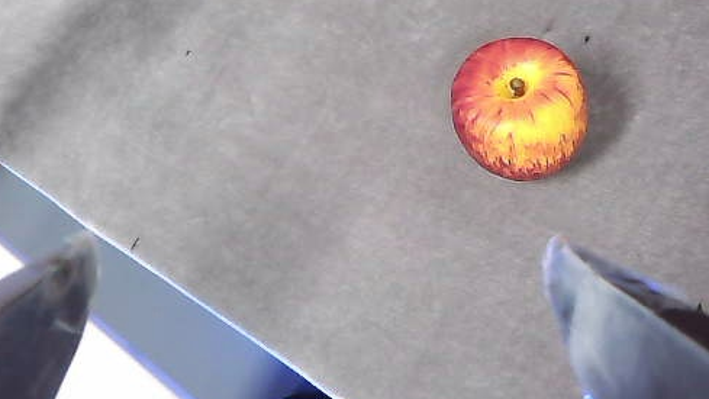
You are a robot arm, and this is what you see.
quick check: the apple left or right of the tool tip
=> right
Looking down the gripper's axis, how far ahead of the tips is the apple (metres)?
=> 0.196 meters
